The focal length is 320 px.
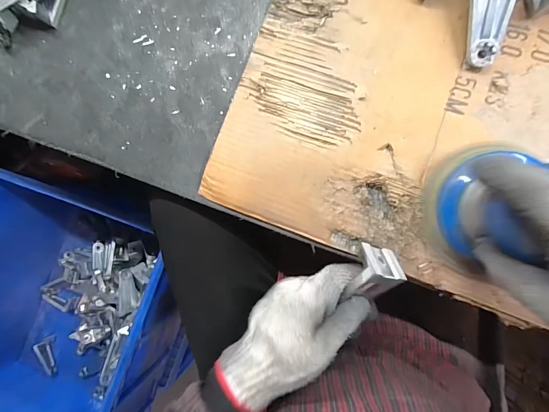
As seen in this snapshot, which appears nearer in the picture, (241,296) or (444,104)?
(444,104)

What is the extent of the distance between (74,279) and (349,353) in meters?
0.742

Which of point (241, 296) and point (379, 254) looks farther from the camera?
point (241, 296)

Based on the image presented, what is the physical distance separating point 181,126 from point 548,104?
376 millimetres

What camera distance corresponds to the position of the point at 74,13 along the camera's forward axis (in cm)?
37.0

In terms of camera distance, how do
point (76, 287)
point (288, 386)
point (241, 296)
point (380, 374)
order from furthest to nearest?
point (76, 287) > point (241, 296) > point (380, 374) > point (288, 386)

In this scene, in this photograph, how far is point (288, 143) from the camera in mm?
335

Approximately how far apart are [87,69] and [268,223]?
28.7cm

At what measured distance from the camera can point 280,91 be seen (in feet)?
1.113

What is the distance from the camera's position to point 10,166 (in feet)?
2.752

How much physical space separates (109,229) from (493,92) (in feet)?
2.733

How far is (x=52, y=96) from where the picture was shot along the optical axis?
0.372 m

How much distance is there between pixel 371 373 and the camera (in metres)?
0.351

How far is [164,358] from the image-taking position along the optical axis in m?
0.812

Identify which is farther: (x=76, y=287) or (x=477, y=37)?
(x=76, y=287)

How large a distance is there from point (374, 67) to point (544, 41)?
0.545 feet

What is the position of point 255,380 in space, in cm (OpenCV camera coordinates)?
(-1.7, 15.4, 29.4)

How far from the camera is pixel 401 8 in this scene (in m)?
0.326

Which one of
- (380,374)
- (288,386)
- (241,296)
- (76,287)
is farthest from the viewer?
(76,287)

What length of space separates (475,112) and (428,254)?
15.0 centimetres

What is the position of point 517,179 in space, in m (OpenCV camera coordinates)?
(0.153, -0.018, 0.203)

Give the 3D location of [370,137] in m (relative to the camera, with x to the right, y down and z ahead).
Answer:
(0.099, -0.071, 0.327)

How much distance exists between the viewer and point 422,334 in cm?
44.7
